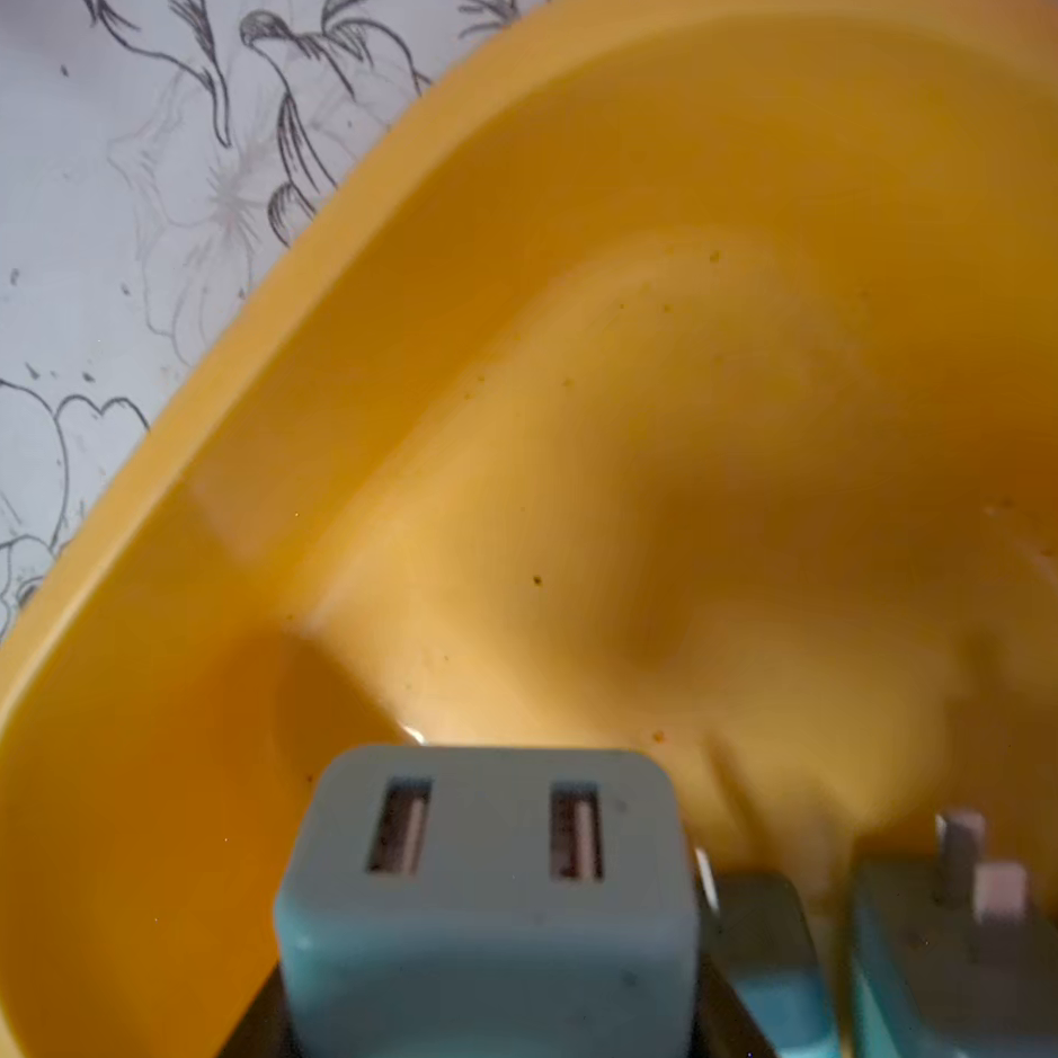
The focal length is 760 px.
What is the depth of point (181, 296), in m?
0.146
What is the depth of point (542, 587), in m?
0.144
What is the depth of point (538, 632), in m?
0.146
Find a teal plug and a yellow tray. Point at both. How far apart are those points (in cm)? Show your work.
Teal plug: at (485, 915), depth: about 6.9 cm
Yellow tray: at (808, 412), depth: about 13.0 cm
Offset in the image plane: about 7.7 cm
Depth offset = 13.0 - 6.9 = 6.1 cm
Distance = sqrt(offset in the image plane^2 + depth offset^2) = sqrt(7.7^2 + 6.1^2) = 9.8 cm
